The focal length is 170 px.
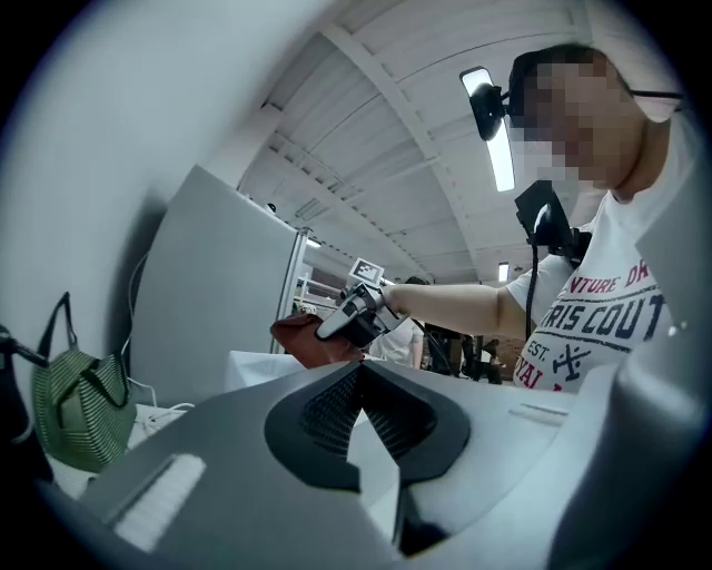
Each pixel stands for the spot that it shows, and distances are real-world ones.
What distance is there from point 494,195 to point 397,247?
7.146ft

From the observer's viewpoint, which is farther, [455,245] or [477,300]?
[455,245]

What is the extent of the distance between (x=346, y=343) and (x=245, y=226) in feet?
1.836

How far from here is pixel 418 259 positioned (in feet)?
13.892

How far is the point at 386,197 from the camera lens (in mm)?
2328

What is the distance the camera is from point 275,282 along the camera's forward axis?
65.7 centimetres

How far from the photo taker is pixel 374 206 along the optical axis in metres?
2.563

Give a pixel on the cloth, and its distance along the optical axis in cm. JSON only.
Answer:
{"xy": [299, 333], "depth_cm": 26.8}

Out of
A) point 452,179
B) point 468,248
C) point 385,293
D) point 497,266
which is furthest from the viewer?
point 497,266

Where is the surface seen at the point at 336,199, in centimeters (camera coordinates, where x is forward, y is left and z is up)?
(244.7, 31.2, 127.4)

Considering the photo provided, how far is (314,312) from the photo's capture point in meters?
2.142

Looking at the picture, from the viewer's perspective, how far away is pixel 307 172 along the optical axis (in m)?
2.014

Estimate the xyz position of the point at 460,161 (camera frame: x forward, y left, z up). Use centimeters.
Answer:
(148.0, -116.6, 135.4)

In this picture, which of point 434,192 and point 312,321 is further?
point 434,192

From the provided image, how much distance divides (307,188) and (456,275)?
4.387 m

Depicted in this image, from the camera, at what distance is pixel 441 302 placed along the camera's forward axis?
31.4 cm

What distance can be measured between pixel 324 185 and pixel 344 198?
388 millimetres

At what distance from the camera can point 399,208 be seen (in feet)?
8.221
